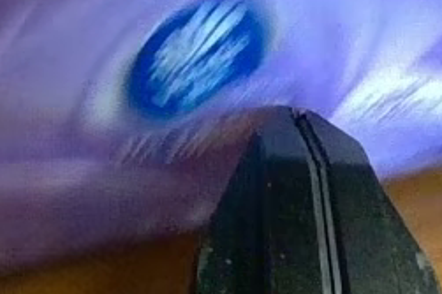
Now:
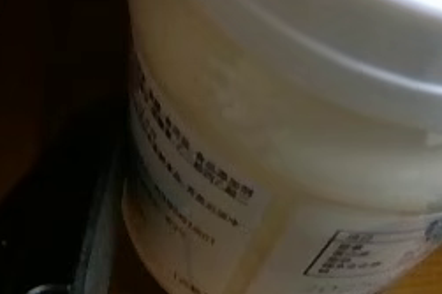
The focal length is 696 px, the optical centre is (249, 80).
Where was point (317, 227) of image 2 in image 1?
out of view
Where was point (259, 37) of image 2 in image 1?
out of view
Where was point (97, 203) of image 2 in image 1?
on the gripper
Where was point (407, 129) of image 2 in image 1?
out of view
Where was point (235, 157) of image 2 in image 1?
out of view
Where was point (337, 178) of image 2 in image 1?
out of view
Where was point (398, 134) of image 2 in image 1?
out of view
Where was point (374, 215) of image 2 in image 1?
out of view
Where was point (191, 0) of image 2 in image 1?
out of view
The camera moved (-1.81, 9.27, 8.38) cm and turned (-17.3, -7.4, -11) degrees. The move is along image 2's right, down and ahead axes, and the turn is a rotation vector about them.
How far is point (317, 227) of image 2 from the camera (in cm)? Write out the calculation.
Same point in image 1: out of view, so can't triangulate
Depth by eye ≈ 7.3 cm
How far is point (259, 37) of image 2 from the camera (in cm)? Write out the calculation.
Same point in image 1: out of view, so can't triangulate
Depth by eye ≈ 5.7 cm
